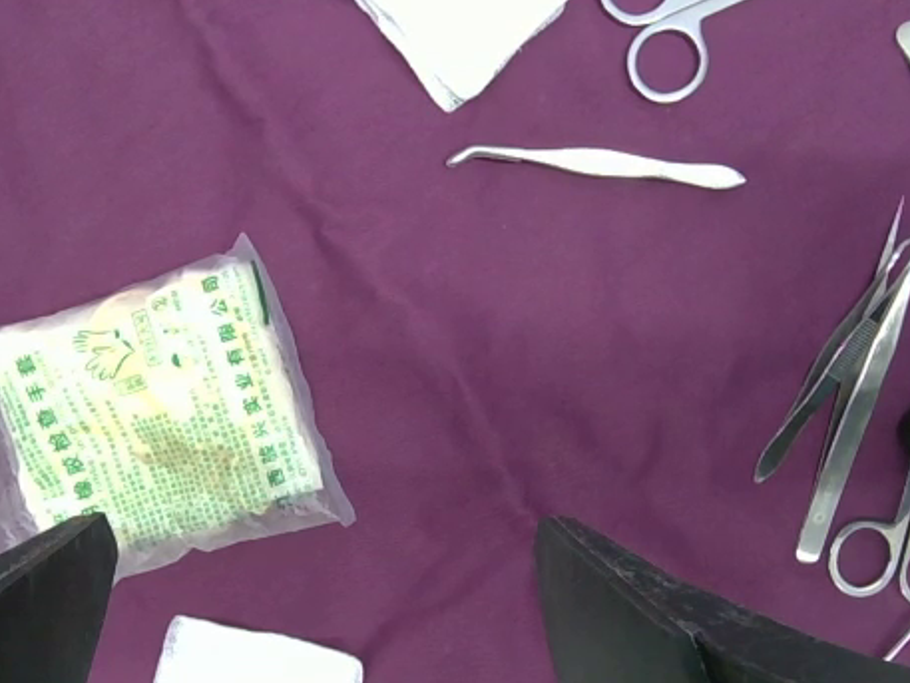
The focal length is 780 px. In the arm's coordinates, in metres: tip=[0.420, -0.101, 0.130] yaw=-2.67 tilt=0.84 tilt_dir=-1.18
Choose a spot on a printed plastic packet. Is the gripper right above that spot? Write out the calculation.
Printed plastic packet: pixel (150, 405)
Going straight down, the gripper lands at: (308, 481)
Gap right in the image ≈ -0.047 m
Gap up in the image ≈ 0.024 m
Image right, in the arm's axes = (cos(yaw), sin(yaw)) = (cos(-2.67), sin(-2.67)) = (-0.891, -0.454)
Image up, in the arm's axes = (-sin(yaw), cos(yaw)) = (0.454, -0.891)
Move = gap right × image right + gap up × image up = -0.047 × (-0.891, -0.454) + 0.024 × (0.454, -0.891) = (0.053, 0.000) m
Target = tip + move = (0.420, -0.101) + (0.053, 0.000) = (0.473, -0.101) m
Distance to move = √(0.053² + 0.000²) = 0.053 m
Lined up (within 0.02 m)? 0.053 ≥ 0.02, so no
